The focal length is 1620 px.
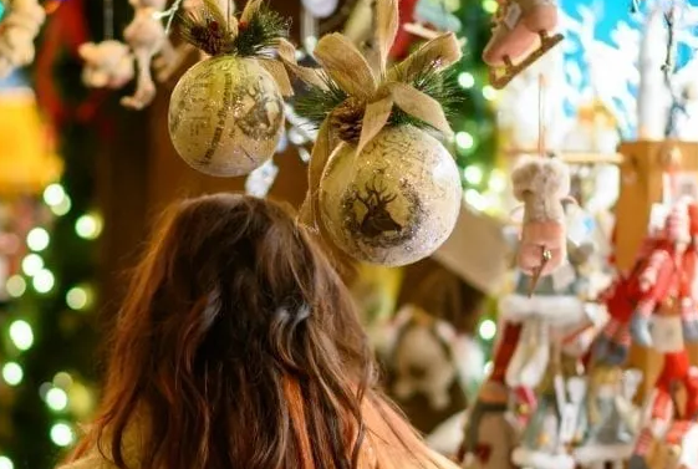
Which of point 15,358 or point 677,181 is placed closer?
point 677,181

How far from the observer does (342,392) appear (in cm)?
177

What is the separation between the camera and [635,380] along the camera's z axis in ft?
8.54

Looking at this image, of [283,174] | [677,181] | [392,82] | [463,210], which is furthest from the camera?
[283,174]

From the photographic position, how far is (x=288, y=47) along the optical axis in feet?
6.01

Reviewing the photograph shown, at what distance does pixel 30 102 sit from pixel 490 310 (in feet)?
7.75

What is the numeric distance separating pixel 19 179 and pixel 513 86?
2.30 meters

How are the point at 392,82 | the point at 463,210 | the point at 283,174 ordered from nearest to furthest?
1. the point at 392,82
2. the point at 463,210
3. the point at 283,174

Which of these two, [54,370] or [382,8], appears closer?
[382,8]

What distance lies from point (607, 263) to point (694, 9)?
44cm

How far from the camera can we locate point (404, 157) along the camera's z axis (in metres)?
1.59

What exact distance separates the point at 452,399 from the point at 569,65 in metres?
0.85

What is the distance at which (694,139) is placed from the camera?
263 centimetres

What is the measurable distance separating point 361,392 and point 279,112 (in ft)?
1.07

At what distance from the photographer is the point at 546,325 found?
262cm

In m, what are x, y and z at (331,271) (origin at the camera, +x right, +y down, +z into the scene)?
(-0.02, 0.04, 1.83)

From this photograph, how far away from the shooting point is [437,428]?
11.6ft

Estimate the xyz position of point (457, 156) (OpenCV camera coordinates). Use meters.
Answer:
(0.22, -0.16, 3.35)

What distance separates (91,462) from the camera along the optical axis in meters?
1.75

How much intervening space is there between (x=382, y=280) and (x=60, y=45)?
45.5 inches

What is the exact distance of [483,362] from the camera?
353 centimetres

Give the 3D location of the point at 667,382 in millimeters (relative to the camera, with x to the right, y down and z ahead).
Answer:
(499, 232, 2535)

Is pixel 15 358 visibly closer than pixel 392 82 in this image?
No
